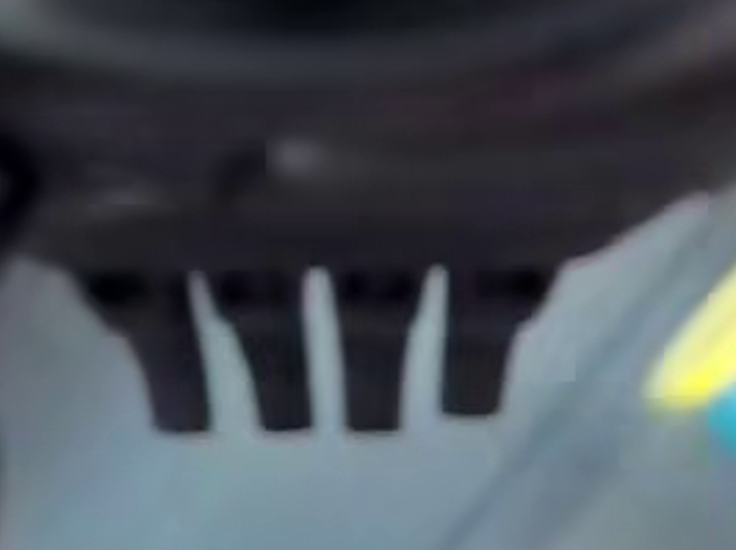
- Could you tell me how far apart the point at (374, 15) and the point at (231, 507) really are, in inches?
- 13.4 inches or so.
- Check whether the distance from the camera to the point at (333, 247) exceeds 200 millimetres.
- No
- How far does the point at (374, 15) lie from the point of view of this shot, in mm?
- It's 53 millimetres away.
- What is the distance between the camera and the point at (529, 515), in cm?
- Roughly 35.1 centimetres.
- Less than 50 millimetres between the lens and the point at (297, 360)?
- No
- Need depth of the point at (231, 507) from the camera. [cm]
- It's about 36.5 centimetres away.
